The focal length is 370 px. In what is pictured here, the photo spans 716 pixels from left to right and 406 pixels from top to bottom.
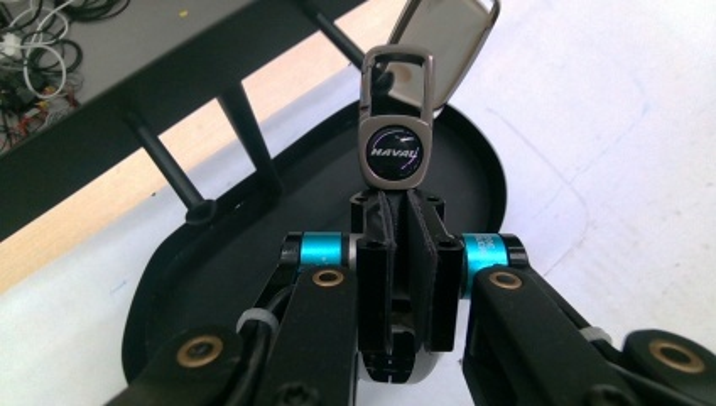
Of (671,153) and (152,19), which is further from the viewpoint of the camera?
(152,19)

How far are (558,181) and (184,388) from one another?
1.071 ft

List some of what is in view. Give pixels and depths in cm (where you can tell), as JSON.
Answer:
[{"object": "dark strap", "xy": [397, 210]}, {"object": "black rack", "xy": [169, 76], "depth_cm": 10.8}, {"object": "key ring", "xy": [394, 127]}]

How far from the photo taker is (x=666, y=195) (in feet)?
1.018

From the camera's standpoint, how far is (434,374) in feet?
0.862

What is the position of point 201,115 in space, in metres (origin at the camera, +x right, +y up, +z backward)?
(-0.142, 0.079, -0.332)

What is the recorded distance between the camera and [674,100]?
33.8cm

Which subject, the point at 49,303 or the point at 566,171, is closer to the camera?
the point at 49,303

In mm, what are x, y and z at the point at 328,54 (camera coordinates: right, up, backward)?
(-29, 145, -358)

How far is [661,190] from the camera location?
31.1 cm

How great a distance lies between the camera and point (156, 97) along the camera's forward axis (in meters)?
0.110

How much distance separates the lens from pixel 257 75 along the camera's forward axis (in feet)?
1.138

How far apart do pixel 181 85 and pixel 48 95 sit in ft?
3.929

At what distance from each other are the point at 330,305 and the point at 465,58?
147mm

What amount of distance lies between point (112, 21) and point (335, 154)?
115.5 cm

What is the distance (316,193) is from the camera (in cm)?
29.4

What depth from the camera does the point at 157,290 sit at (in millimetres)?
262
